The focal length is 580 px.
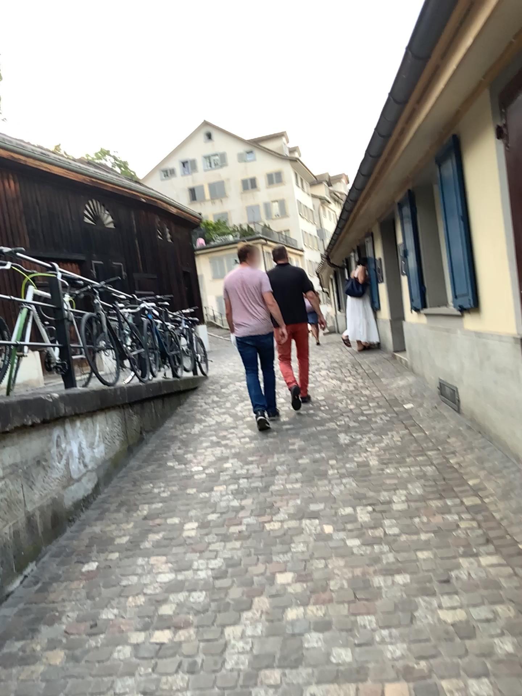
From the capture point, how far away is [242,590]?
9.22 feet

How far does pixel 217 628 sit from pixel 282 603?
1.04 ft

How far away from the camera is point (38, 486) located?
11.6 ft

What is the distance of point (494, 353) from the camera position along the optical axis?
12.7ft

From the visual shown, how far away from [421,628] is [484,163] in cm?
275

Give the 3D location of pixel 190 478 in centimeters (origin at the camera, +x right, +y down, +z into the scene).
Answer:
(-56, 104, 457)

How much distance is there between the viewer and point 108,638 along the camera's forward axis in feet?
8.37

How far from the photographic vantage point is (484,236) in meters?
3.86

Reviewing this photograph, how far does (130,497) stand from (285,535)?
1.46 m

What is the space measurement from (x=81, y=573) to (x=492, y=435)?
9.58 ft

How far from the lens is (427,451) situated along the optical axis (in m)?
4.41

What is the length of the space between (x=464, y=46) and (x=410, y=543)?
259 centimetres

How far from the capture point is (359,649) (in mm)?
2260

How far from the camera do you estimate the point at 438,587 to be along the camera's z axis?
2602 mm

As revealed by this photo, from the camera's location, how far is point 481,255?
13.0 feet

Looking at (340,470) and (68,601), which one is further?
(340,470)

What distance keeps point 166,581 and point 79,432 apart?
1.65 m

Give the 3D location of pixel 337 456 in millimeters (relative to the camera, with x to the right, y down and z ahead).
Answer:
(599, 884, 4625)

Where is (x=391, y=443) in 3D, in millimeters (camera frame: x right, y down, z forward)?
(1062, 797, 4754)
